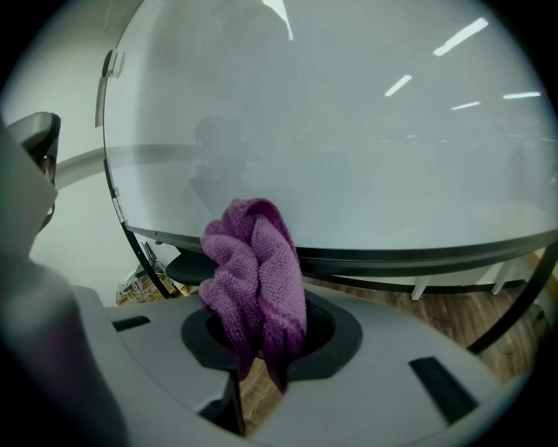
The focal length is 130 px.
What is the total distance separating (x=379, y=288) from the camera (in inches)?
27.44

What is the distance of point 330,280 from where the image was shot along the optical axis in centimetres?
87.7

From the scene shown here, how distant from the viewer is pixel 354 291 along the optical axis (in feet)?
2.521

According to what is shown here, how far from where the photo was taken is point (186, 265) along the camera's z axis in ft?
2.319

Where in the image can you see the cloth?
(255, 271)

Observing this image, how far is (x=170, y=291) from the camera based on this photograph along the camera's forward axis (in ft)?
2.981
